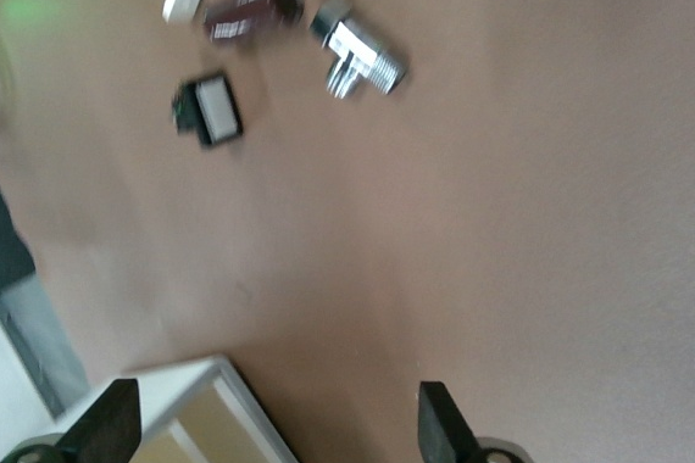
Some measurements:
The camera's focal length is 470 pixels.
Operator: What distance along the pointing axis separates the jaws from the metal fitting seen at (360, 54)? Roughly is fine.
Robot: about 4 inches
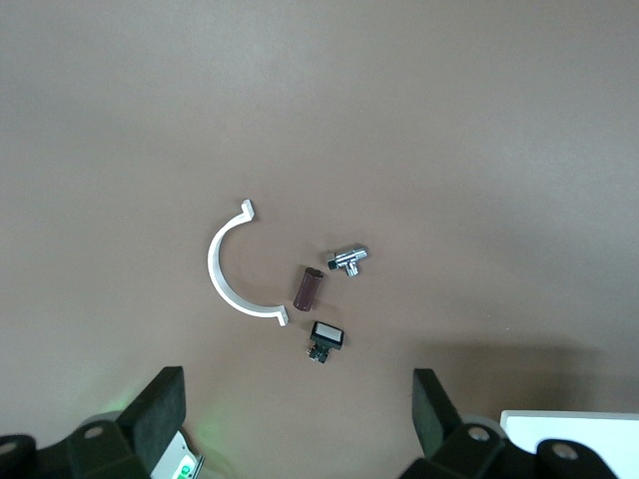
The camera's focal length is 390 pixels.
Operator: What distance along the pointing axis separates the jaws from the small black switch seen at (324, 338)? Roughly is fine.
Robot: about 16 inches
